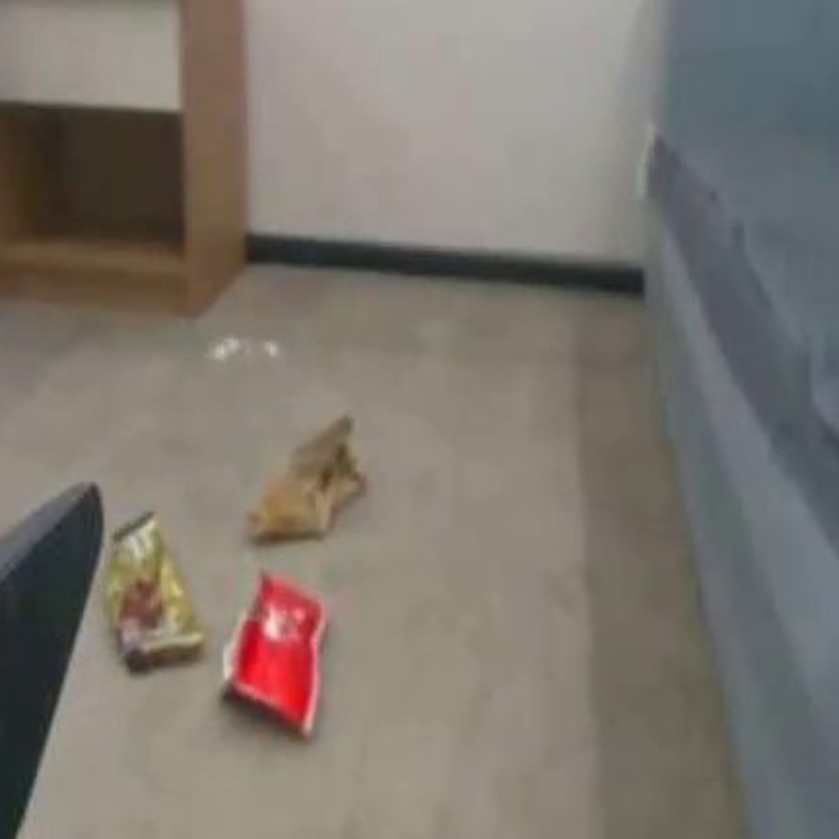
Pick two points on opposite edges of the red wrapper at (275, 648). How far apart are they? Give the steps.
Actual size ≈ 8.1 cm
Edge pixels: (235, 628), (319, 670)
Size in the image = √((319 - 235)² + (670 - 628)²) = 94 px
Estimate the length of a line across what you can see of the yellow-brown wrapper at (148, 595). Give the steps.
Actual size ≈ 7.6 cm
Edge pixels: (107, 612), (182, 582)
Size in the image = √((182 - 107)² + (612 - 582)²) = 81 px
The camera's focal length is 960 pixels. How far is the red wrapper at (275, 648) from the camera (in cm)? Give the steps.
Distance from the camera = focal length × actual size / size in the image = 960 × 8.1 / 94 = 82.7 cm
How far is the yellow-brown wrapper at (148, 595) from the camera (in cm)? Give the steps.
Distance from the camera = focal length × actual size / size in the image = 960 × 7.6 / 81 = 90.1 cm
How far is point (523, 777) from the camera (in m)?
0.786
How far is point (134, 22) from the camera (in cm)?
161.2
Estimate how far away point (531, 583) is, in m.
1.031
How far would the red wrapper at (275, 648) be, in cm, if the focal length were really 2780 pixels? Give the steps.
Distance from the camera = focal length × actual size / size in the image = 2780 × 8.1 / 94 = 239.6 cm
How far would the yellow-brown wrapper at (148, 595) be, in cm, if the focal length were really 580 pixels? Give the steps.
Distance from the camera = focal length × actual size / size in the image = 580 × 7.6 / 81 = 54.4 cm
